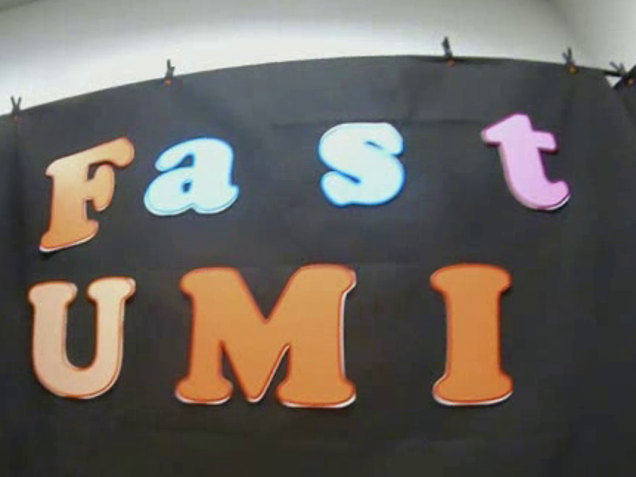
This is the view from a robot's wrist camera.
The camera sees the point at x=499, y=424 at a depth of 31.6 inches.
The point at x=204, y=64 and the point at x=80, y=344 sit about 40.1 inches from each other.
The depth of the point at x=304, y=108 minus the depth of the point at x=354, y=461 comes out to 14.6 inches.
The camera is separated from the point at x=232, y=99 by 48.4 inches.
